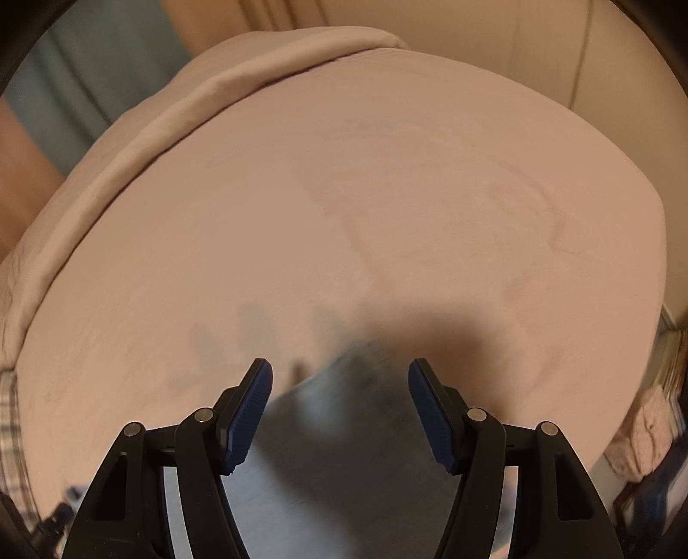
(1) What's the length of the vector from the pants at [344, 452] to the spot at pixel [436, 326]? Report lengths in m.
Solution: 0.085 meters.
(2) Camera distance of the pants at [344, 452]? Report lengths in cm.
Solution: 12.3 centimeters.
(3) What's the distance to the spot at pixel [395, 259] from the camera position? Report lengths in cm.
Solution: 16.6 centimeters.
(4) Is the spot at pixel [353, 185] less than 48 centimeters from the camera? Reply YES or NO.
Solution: YES.
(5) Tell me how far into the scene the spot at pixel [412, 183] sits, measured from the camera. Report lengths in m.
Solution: 0.193 meters.
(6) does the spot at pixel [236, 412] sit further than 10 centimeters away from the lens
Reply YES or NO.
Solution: NO.
